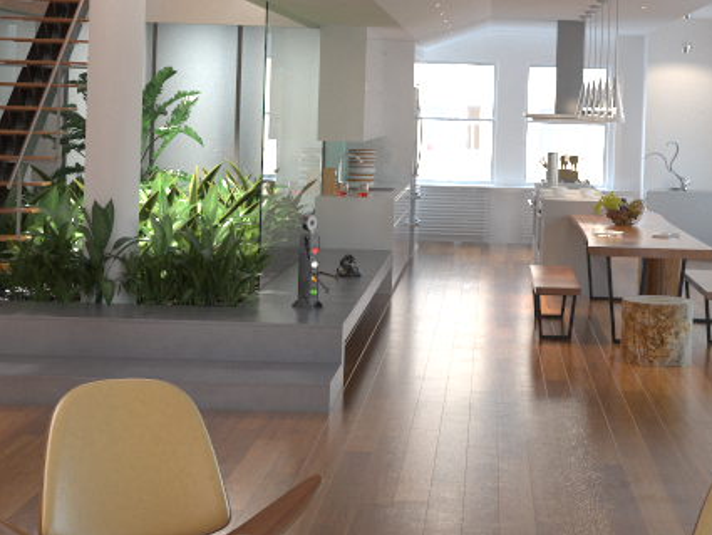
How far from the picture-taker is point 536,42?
57.3 feet

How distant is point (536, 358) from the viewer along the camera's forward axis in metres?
9.68

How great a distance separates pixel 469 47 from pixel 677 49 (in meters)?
2.48

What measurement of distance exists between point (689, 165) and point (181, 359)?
32.1 feet

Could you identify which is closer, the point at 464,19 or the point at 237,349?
the point at 237,349

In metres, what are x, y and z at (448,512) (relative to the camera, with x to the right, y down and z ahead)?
(0.37, 0.97, 6.04)

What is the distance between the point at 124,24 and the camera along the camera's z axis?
906 centimetres

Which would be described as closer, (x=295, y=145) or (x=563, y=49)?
(x=295, y=145)

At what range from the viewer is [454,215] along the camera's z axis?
17.8 m

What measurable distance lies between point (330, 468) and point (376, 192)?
7.07 m

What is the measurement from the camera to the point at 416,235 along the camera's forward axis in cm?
1681

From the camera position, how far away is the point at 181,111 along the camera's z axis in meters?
12.7

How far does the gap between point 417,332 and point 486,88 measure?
24.9 ft

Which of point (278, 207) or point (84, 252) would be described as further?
point (278, 207)

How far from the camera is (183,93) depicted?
12.5 m

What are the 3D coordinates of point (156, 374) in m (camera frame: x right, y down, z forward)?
(-1.04, 0.55, 8.10)

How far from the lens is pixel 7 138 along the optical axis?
10731 mm

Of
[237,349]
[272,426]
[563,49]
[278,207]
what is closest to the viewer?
[272,426]

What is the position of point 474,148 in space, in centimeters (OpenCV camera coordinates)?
(142, -142, 1778)

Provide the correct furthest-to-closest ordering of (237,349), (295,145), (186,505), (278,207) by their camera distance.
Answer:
(295,145), (278,207), (237,349), (186,505)

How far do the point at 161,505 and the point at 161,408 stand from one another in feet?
0.99

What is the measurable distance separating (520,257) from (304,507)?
39.3ft

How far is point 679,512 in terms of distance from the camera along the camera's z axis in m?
6.04
